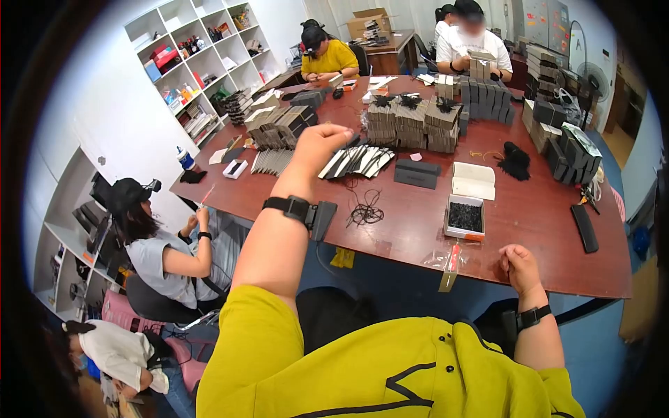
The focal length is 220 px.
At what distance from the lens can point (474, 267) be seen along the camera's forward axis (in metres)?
0.421

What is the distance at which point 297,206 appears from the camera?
0.336 m

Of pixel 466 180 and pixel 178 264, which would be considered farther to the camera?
pixel 178 264

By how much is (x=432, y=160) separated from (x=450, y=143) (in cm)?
8.5

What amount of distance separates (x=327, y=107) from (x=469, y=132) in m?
0.761

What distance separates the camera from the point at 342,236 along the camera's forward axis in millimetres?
558

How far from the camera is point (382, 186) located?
633 millimetres

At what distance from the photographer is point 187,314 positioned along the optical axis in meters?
0.798

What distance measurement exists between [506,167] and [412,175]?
33.9 centimetres

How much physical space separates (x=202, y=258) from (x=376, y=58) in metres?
2.164

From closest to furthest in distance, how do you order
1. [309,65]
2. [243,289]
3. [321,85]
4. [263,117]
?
[243,289]
[263,117]
[321,85]
[309,65]

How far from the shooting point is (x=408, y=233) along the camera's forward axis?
0.517 m

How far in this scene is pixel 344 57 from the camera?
133.9cm

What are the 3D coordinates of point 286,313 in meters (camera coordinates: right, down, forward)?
(-0.080, 0.128, 0.258)

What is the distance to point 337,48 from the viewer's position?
1295 millimetres

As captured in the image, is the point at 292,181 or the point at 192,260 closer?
the point at 292,181

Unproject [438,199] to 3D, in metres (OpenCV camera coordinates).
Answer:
(0.254, -0.049, 0.555)

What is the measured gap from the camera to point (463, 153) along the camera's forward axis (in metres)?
0.633

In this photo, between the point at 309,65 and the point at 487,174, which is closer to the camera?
the point at 487,174

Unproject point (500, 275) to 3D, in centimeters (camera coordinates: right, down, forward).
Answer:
(35.8, 13.6, 39.1)

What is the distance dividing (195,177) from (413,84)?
138.2 centimetres

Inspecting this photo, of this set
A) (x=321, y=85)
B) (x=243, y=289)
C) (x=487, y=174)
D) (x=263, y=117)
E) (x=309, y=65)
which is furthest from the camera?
(x=309, y=65)

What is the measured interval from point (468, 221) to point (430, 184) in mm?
162
